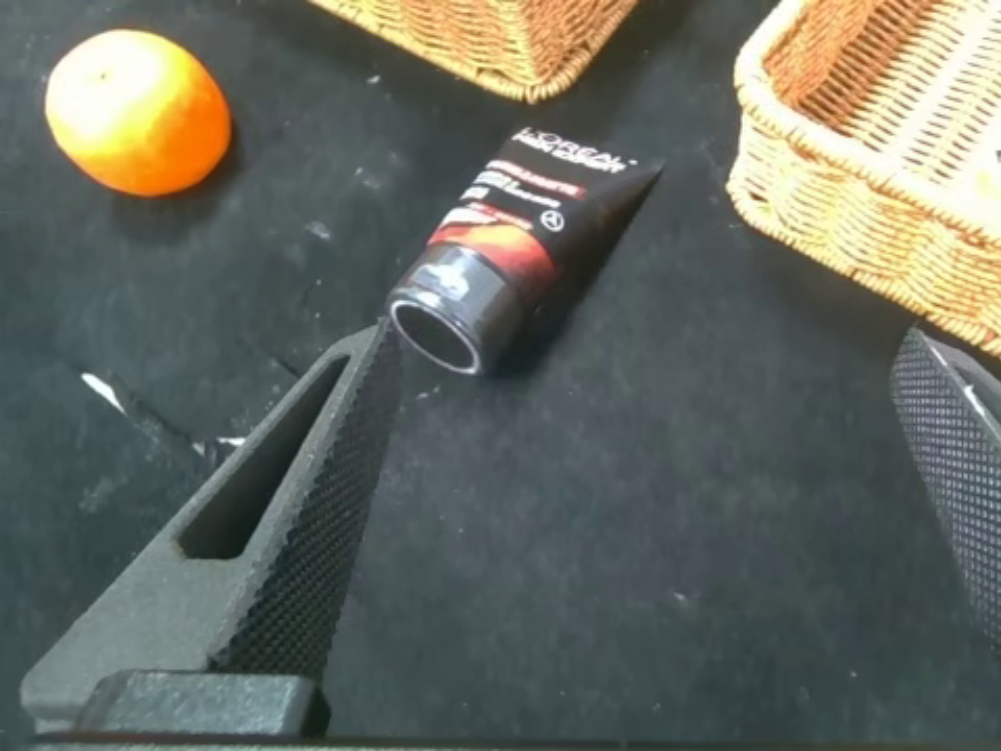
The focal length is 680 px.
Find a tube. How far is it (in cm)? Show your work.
Position in the image: (551, 195)
Endpoints: (461, 199), (564, 276)
Size in the image = √((564 - 461)² + (276 - 199)²) = 129 px
Actual size ≈ 5.3 cm
Depth = focal length × actual size / size in the image = 680 × 5.3 / 129 = 27.9 cm
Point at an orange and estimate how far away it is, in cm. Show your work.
Position in the image: (134, 101)
Endpoints: (86, 172), (188, 53)
Size in the image = √((188 - 86)² + (172 - 53)²) = 157 px
Actual size ≈ 7.3 cm
Depth = focal length × actual size / size in the image = 680 × 7.3 / 157 = 31.6 cm
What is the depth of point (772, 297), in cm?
27.9
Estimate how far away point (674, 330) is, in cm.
28.0
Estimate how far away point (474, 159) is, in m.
0.325
